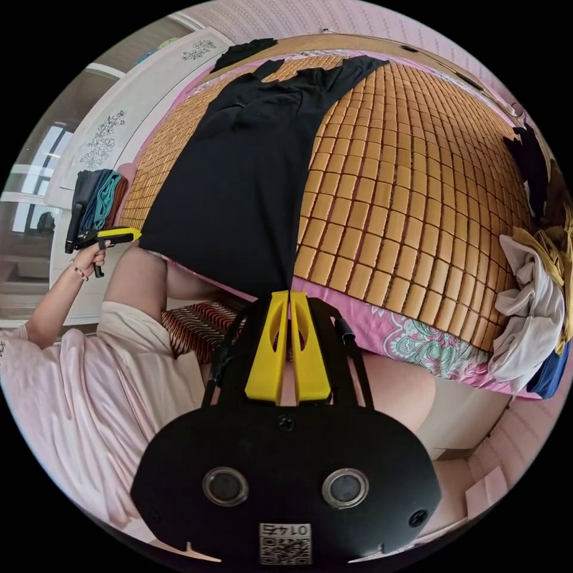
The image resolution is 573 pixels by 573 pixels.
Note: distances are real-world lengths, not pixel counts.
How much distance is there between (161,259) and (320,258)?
525 mm

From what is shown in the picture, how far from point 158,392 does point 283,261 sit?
0.269m

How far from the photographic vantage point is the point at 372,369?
0.641ft

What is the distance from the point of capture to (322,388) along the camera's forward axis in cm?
5.9

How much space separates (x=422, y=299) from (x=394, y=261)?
0.059 m

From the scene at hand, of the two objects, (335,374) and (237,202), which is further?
(237,202)

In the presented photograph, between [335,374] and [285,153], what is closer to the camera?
[335,374]

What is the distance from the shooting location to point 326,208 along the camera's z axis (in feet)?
0.680

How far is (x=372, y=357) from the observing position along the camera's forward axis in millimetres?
221

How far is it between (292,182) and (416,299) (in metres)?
0.237

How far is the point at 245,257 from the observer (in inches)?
9.76

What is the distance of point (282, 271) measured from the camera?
0.230 m

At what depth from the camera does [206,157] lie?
0.277 meters

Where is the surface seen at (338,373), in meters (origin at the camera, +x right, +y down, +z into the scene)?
(0.023, 0.035, 0.064)

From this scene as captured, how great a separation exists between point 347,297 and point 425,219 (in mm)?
152

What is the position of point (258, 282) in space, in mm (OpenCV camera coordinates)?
(-38, -14, 242)

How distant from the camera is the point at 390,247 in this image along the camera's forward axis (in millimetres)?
179

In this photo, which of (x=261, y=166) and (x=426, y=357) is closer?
(x=426, y=357)

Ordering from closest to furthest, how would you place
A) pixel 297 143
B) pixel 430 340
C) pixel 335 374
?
pixel 335 374 < pixel 430 340 < pixel 297 143

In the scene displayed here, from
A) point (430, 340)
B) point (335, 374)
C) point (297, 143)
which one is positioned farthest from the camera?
point (297, 143)

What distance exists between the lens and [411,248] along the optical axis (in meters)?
0.169

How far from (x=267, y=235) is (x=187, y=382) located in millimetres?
250

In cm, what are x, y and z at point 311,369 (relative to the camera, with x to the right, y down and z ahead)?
(1.1, 3.3, 6.7)
